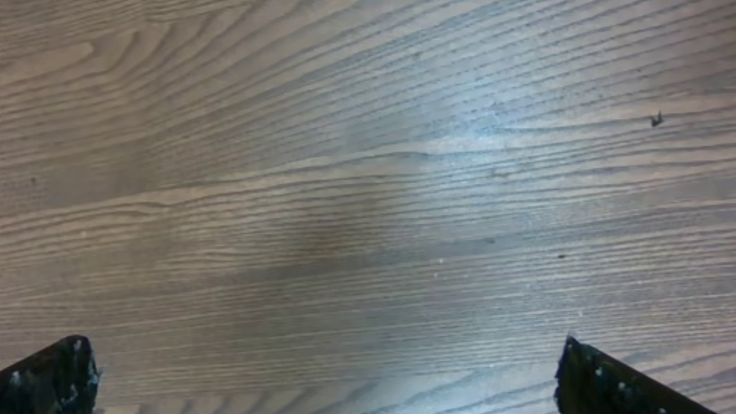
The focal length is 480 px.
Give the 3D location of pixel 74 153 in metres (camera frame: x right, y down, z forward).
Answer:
(-0.229, -0.041, 0.355)

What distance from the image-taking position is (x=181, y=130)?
348mm

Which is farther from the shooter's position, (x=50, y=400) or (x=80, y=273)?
(x=80, y=273)

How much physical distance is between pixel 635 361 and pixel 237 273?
0.919 feet

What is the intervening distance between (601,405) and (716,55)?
1.065 feet

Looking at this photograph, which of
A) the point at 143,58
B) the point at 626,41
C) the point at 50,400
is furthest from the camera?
the point at 143,58

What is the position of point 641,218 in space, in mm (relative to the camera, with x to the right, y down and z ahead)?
(179, 8, 327)

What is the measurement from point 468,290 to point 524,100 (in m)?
0.135

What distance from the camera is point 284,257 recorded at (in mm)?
347

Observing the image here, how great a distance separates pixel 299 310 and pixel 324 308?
0.019m

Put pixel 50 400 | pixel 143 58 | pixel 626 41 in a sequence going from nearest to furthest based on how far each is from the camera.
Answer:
pixel 50 400, pixel 626 41, pixel 143 58

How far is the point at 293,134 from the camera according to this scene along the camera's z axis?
0.342m

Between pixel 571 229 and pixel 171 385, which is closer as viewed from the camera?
pixel 571 229

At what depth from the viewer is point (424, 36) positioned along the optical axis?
33.1 cm

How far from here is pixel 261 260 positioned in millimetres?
349

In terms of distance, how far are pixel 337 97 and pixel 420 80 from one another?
59 mm

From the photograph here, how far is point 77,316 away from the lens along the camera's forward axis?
36.3 cm

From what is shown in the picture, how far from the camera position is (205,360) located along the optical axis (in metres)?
0.357

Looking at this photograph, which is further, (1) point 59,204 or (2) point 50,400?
(1) point 59,204

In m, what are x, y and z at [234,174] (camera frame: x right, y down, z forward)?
(-0.098, -0.024, 0.346)

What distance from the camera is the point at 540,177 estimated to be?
0.331 m

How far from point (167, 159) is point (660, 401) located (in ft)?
1.130

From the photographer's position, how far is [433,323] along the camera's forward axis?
34.2 cm
